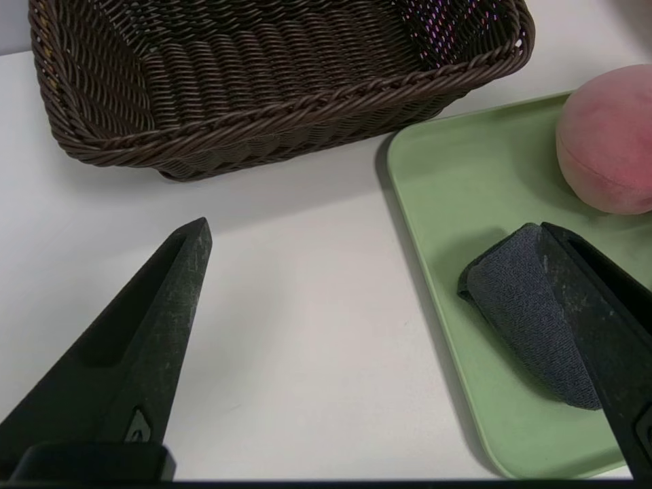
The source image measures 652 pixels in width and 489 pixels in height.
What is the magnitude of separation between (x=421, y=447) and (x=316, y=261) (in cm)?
14.4

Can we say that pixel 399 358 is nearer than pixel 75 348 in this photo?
No

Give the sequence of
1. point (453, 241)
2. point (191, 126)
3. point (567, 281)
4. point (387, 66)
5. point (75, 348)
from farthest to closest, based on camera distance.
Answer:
point (387, 66) → point (453, 241) → point (191, 126) → point (567, 281) → point (75, 348)

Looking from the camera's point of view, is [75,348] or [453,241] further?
[453,241]

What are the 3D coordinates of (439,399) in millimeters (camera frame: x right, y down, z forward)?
(76, 103, 287)

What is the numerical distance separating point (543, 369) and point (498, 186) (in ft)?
0.475

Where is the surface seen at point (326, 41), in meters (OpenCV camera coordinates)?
(0.001, -0.177, 0.382)

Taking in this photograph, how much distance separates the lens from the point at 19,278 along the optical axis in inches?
12.62

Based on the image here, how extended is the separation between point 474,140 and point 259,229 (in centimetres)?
18.8

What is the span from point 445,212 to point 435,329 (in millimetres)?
89

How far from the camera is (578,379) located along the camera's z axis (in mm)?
249

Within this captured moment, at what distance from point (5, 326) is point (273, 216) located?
0.202 metres

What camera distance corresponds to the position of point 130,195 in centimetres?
34.4

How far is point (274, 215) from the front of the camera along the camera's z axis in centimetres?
33.6

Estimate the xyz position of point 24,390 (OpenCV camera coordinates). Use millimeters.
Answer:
(-200, 97, 293)

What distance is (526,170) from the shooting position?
345 millimetres

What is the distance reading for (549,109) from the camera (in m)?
0.366

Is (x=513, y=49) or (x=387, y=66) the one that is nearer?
(x=513, y=49)

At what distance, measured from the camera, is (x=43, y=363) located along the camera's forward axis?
0.299 m

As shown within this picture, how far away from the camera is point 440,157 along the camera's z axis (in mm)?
349

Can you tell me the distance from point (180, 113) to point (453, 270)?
0.807ft

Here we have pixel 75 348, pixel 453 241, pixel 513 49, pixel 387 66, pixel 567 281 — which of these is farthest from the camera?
pixel 387 66

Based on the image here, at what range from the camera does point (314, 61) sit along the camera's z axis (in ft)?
1.227
